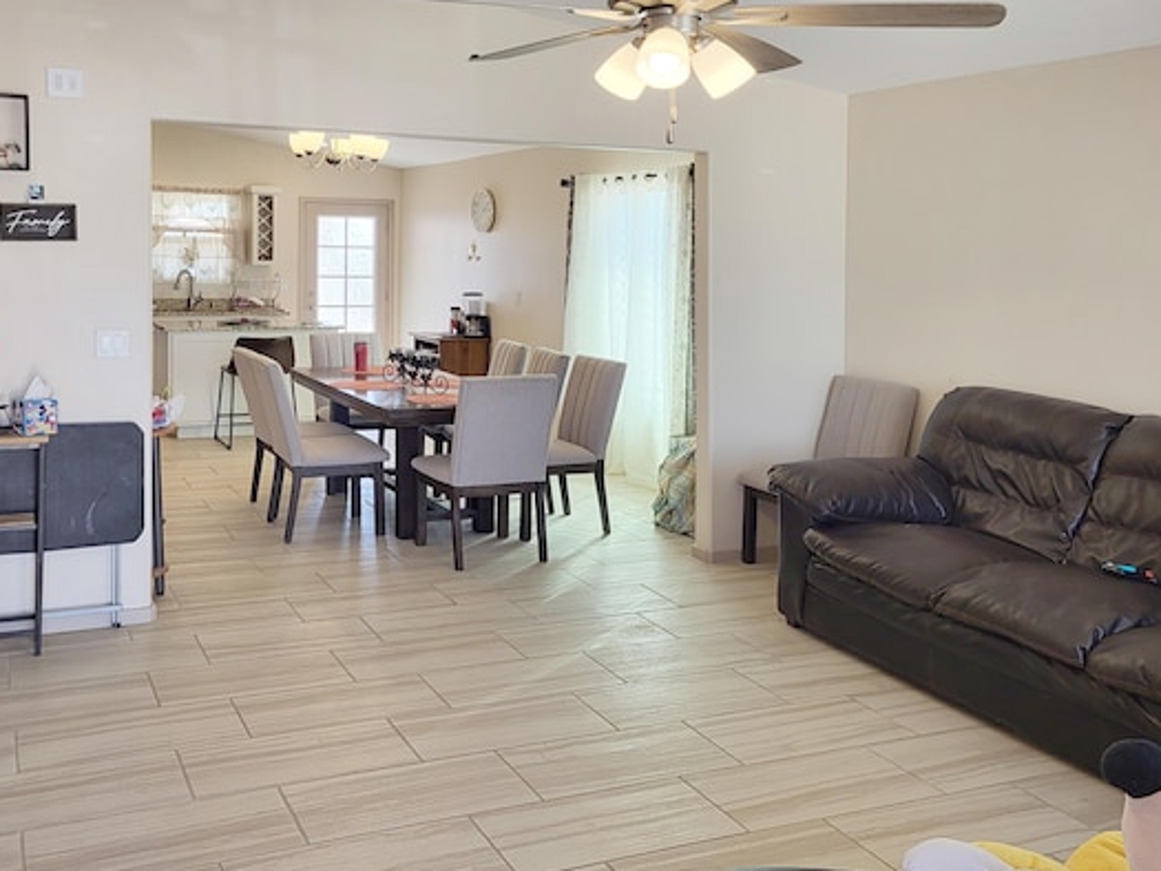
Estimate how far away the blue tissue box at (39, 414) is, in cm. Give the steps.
Endpoints: (14, 414), (57, 414)
Actual size ≈ 16.6 cm
Size in the image = 57 - 14 = 43 px
Focal length ≈ 1170 px
Depth = focal length · actual size / size in the image = 1170 · 16.6 / 43 = 451.7 cm
